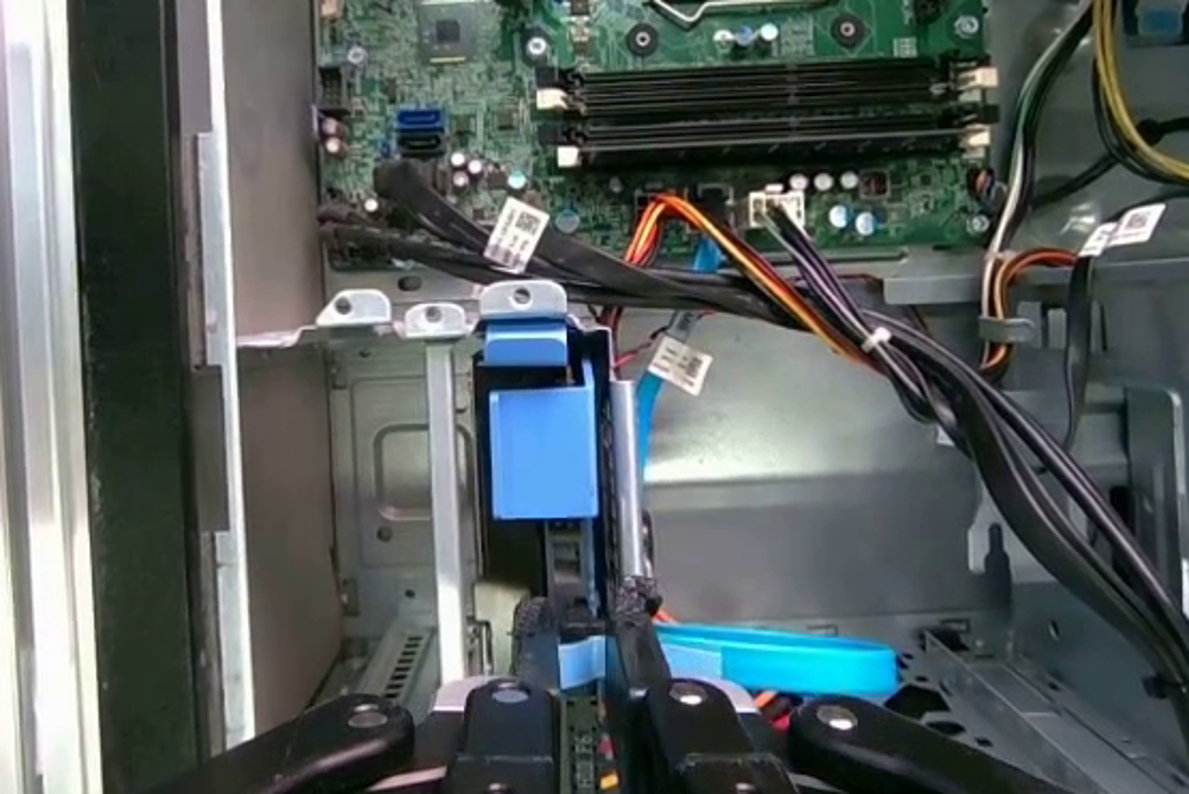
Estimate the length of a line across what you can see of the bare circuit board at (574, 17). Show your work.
Real size ≈ 24.3 cm
Edge pixels: (319, 17), (982, 17)
Apparent size = 982 − 319 = 663 px
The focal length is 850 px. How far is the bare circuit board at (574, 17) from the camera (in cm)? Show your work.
Distance = focal length × real size / apparent size = 850 × 24.3 / 663 = 31.2 cm
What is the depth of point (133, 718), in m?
0.154
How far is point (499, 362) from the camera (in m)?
0.170
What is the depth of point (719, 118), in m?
0.302
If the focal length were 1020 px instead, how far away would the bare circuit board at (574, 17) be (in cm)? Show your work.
Distance = focal length × real size / apparent size = 1020 × 24.3 / 663 = 37.4 cm
